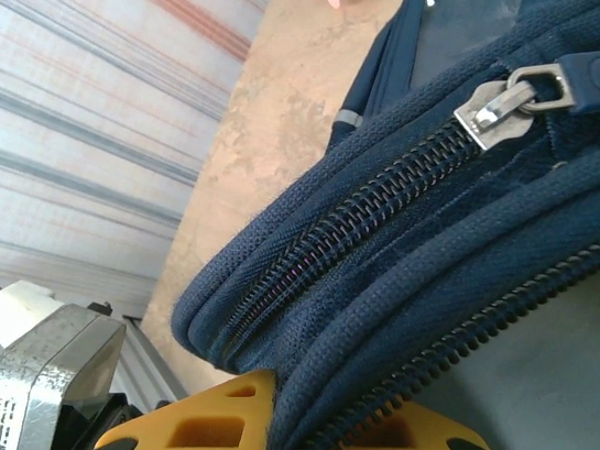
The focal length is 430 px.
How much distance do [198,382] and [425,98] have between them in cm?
48.4

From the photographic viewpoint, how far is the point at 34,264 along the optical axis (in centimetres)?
60.4

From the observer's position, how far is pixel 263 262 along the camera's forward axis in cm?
7.7

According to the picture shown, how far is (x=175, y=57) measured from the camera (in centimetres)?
64.8

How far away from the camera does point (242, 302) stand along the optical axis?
0.080 metres

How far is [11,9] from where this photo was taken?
52.3 centimetres

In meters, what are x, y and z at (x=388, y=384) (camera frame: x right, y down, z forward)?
(0.013, 0.023, 0.061)

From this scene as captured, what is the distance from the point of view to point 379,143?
7.6 cm

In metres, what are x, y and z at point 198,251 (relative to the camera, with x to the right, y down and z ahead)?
(-0.137, 0.036, 0.579)

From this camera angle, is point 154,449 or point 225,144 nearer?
point 154,449

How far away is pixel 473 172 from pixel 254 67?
59.6cm

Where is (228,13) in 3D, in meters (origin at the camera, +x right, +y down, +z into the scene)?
(-0.113, -0.333, 0.678)

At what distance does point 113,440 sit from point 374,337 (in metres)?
0.041

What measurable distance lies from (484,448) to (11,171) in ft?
2.149

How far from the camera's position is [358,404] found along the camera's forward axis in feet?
0.198

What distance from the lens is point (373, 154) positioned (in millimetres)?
76

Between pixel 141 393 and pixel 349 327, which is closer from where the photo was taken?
pixel 349 327

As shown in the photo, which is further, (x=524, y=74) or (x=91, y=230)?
(x=91, y=230)

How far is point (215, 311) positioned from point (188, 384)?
0.474 meters

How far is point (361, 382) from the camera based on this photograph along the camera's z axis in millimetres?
61

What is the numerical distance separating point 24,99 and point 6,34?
77mm
